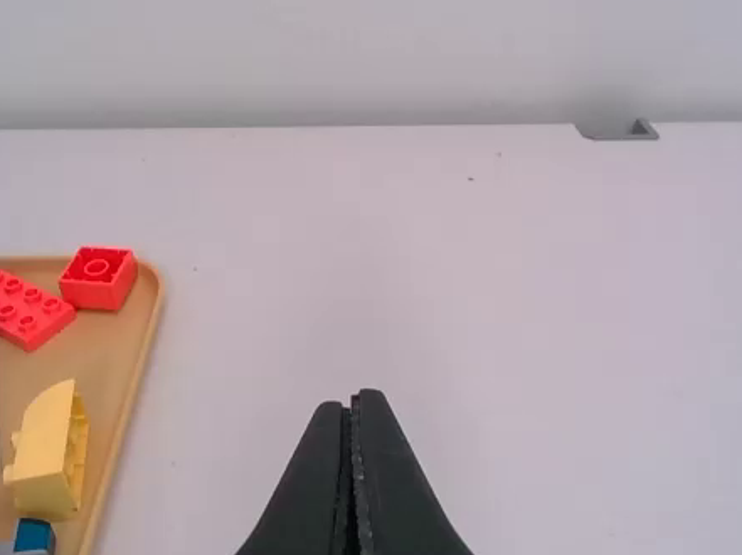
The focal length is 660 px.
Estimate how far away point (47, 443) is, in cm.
26.6
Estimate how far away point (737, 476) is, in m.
0.29
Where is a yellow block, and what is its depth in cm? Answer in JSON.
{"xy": [49, 456], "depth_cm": 26.0}
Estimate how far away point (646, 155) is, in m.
0.53
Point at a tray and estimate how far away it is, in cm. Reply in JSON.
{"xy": [116, 374], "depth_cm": 33.2}
